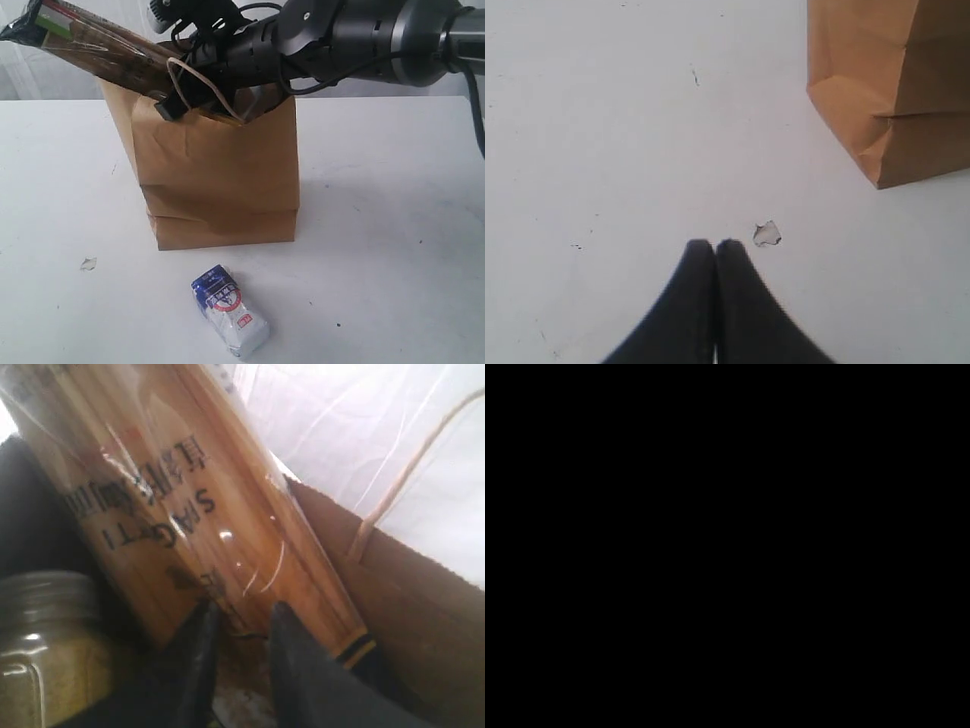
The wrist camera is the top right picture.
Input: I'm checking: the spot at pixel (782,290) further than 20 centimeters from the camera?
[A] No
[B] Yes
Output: [B] Yes
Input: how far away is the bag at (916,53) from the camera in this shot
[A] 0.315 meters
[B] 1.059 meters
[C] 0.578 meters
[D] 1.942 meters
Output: [A] 0.315 meters
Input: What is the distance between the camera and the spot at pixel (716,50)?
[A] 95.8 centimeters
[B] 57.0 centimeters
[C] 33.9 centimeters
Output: [B] 57.0 centimeters
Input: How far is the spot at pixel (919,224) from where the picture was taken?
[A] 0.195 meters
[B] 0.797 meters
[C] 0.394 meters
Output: [C] 0.394 meters
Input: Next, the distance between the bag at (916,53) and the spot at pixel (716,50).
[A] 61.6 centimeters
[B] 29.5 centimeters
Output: [B] 29.5 centimeters
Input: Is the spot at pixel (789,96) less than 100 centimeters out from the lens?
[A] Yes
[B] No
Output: [A] Yes
